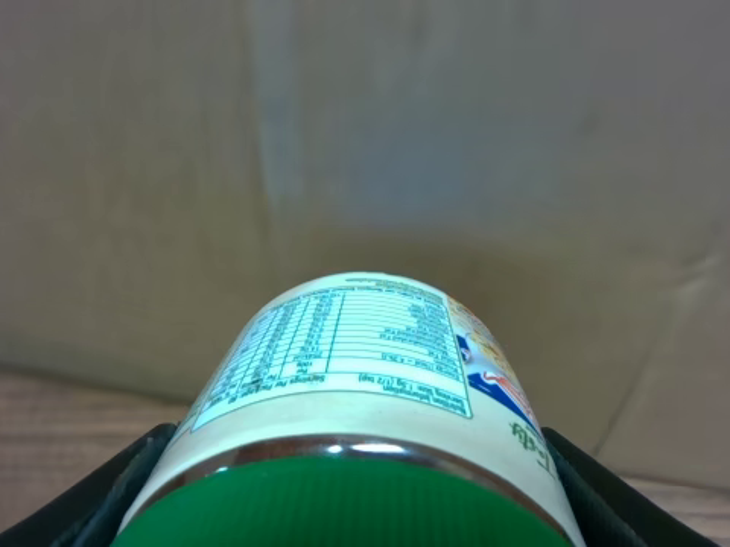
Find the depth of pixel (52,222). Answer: ~20.0cm.
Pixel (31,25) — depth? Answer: ~14.6cm.
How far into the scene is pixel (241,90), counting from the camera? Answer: ~14.6cm.
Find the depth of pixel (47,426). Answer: ~25.2cm.
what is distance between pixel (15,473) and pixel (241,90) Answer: ~21.7cm.
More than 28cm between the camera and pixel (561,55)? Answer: No.
